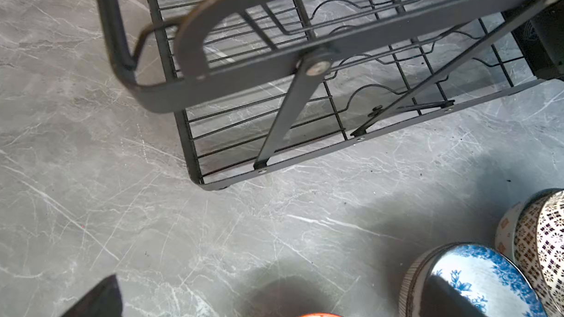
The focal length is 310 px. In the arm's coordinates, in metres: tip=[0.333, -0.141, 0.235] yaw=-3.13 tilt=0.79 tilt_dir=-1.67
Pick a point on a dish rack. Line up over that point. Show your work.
Dish rack: at (319, 47)
Where the gripper would land: (246, 249)
Offset right in the image ≈ 0.012 m
Offset up in the image ≈ 0.066 m
Image right, in the arm's axes = (cos(yaw), sin(yaw)) = (cos(-3.13), sin(-3.13)) = (-1.000, -0.012)
Image up, in the arm's axes = (-sin(yaw), cos(yaw)) = (0.012, -1.000)
Move = offset right × image right + offset up × image up = 0.012 × (-1.000, -0.012) + 0.066 × (0.012, -1.000) = (-0.011, -0.066) m
Target = tip + move = (0.333, -0.141) + (-0.011, -0.066) = (0.322, -0.207) m
Distance to move = √((-0.011)² + (-0.066)²) = 0.067 m
Lined up before the move (within 0.02 m)? 0.067 ≥ 0.02, so no
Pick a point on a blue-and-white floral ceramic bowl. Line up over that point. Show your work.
Blue-and-white floral ceramic bowl: at (476, 270)
Where the gripper would land: (246, 249)
Offset right in the image ≈ 0.207 m
Offset up in the image ≈ -0.017 m
Image right, in the arm's axes = (cos(yaw), sin(yaw)) = (cos(-3.13), sin(-3.13)) = (-1.000, -0.012)
Image up, in the arm's axes = (-sin(yaw), cos(yaw)) = (0.012, -1.000)
Move = offset right × image right + offset up × image up = 0.207 × (-1.000, -0.012) + (-0.017) × (0.012, -1.000) = (-0.207, 0.015) m
Target = tip + move = (0.333, -0.141) + (-0.207, 0.015) = (0.126, -0.126) m
Distance to move = √((-0.207)² + 0.015²) = 0.208 m
Lined up before the move (within 0.02 m)? 0.208 ≥ 0.02, so no
